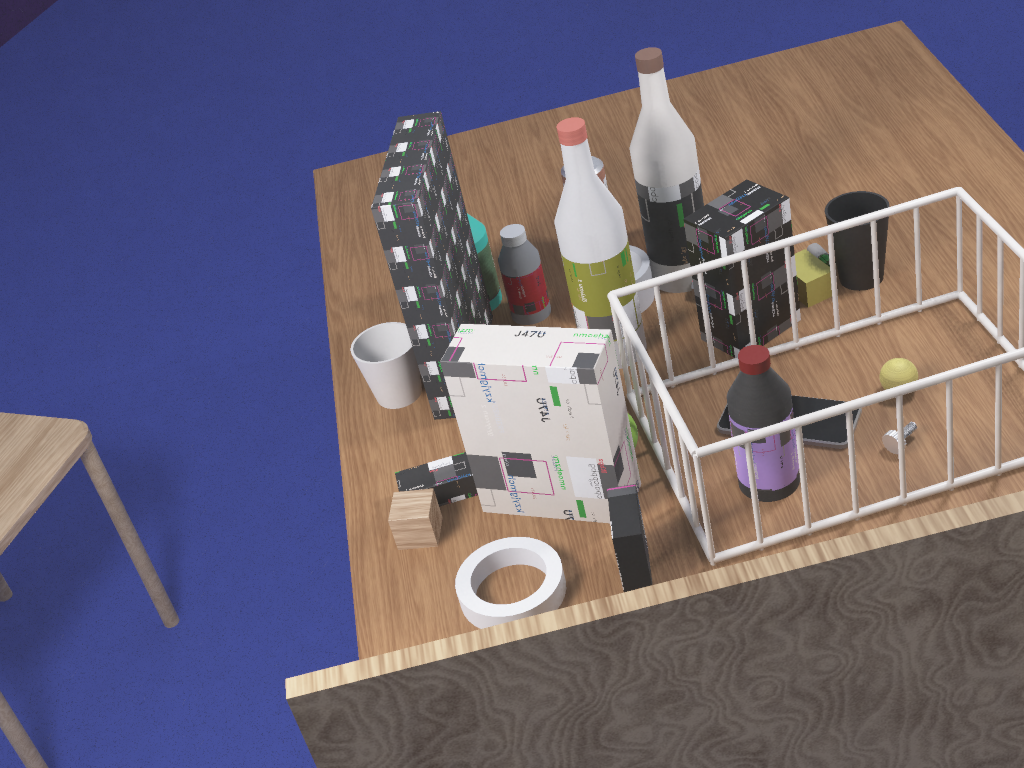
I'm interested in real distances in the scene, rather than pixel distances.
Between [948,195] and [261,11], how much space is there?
3631 millimetres

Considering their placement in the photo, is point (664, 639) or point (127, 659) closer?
point (664, 639)

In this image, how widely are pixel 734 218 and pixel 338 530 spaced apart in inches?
54.37

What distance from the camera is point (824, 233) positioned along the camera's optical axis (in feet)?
5.185

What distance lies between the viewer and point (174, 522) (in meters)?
2.881

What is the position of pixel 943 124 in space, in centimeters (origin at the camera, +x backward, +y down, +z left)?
(-197.7, -34.7, -57.8)

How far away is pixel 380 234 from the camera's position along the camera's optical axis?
1.540m

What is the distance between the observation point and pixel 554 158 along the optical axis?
211.1 centimetres

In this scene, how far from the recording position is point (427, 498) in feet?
5.009

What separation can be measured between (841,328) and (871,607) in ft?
1.945

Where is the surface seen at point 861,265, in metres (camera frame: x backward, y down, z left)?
(-1.700, -0.136, -0.402)

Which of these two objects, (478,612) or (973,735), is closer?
(973,735)

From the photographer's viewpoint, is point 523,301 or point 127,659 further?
point 127,659

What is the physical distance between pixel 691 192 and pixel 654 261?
0.106 metres

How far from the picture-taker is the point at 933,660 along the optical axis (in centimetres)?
117.6

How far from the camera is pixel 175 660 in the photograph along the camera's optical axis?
258.6cm

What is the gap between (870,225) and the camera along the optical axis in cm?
166.1

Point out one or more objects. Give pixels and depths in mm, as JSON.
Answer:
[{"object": "box", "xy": [429, 247], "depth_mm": 1545}]
